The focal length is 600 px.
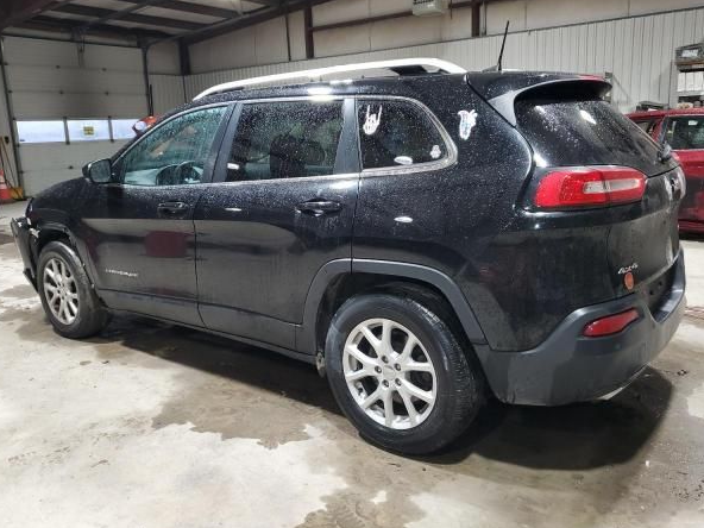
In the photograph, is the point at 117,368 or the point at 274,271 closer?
the point at 274,271

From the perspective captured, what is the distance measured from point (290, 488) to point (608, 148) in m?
1.82

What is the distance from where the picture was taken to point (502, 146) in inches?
86.7

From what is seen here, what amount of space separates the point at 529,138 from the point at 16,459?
2.57 meters

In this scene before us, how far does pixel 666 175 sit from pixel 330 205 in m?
1.42

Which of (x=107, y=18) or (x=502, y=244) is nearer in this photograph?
(x=502, y=244)

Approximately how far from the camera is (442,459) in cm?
254

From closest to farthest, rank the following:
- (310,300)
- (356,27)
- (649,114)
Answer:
(310,300) < (649,114) < (356,27)

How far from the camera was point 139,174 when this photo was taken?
361 centimetres

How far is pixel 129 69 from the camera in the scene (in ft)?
52.7

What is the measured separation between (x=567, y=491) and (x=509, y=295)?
0.81 metres

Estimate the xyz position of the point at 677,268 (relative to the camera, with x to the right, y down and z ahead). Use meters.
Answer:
(1.49, 0.02, 2.74)

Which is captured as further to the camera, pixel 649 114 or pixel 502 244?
pixel 649 114

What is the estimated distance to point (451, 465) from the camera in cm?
249

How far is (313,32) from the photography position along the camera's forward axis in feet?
46.8

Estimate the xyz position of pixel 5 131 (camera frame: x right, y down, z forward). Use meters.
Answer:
(-7.95, -3.04, 13.57)

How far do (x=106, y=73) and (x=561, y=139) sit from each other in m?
15.8

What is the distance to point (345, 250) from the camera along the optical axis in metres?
2.54

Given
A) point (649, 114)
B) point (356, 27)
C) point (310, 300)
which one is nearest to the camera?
point (310, 300)

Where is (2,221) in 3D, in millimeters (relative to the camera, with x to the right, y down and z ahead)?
(-6156, -745, 10461)

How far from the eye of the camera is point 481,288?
220 cm

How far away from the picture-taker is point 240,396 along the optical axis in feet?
10.5

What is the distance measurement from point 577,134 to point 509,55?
393 inches
